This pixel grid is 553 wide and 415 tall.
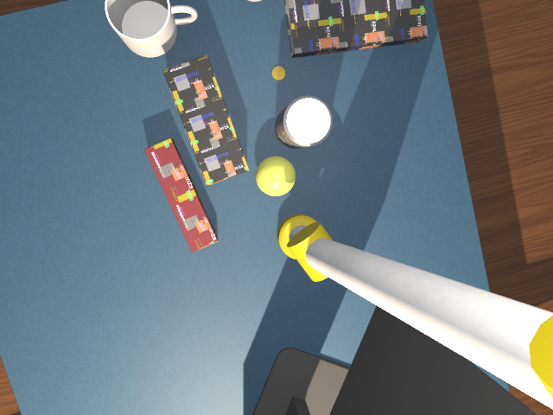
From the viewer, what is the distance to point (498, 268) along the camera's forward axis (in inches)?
60.09

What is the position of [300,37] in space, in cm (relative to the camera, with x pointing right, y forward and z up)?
(3.8, 68.5, 27.6)

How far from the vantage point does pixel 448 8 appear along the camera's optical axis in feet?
4.62

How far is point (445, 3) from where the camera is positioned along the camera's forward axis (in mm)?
1404

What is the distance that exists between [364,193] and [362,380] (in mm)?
313

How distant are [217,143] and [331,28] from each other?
26.9cm

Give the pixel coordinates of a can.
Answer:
[303, 123]

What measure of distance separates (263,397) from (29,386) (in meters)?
0.41

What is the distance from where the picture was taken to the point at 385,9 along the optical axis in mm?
699

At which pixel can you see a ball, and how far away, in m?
[275, 175], 0.667 m

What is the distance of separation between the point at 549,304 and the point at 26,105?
1739 millimetres

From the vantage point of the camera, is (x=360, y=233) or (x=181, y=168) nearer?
(x=181, y=168)

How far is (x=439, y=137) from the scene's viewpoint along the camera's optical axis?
76.4 centimetres

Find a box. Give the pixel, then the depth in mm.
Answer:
(206, 119), 637 mm

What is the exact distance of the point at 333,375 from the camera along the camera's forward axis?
0.77m

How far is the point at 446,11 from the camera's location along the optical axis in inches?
55.41

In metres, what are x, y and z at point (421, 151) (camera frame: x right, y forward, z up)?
(0.258, 0.763, 0.100)

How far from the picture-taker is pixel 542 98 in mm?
1482

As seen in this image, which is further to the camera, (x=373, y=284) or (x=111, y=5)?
(x=111, y=5)
